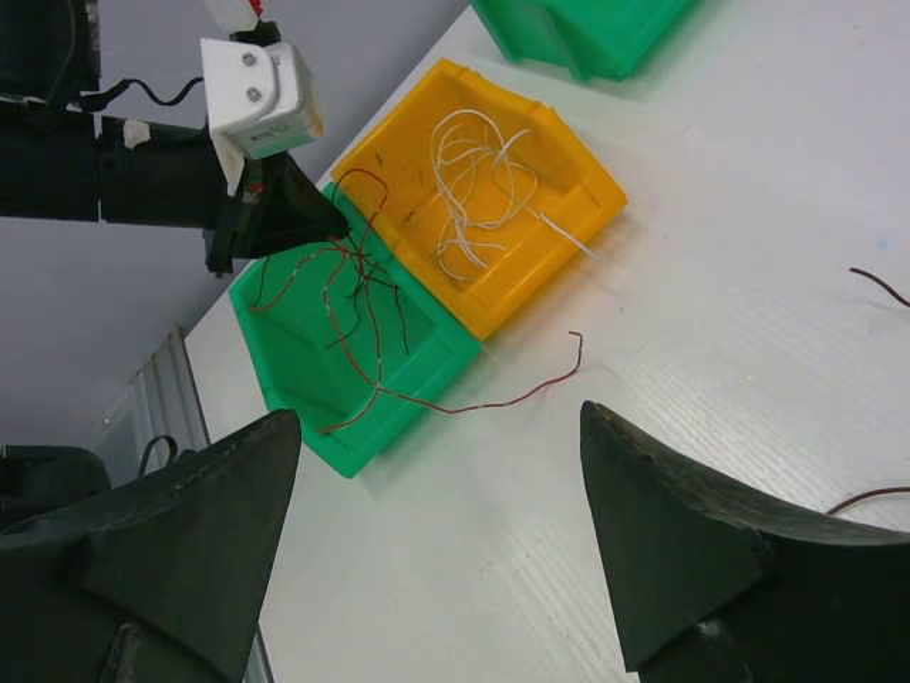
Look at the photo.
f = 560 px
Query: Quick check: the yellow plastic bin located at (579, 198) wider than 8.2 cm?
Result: Yes.
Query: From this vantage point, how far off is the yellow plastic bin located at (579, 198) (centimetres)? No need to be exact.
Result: Roughly 32 cm.
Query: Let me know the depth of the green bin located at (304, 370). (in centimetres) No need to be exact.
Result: Roughly 40 cm.
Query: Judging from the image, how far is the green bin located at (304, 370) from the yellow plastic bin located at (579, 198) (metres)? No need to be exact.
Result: Roughly 0.22 m.
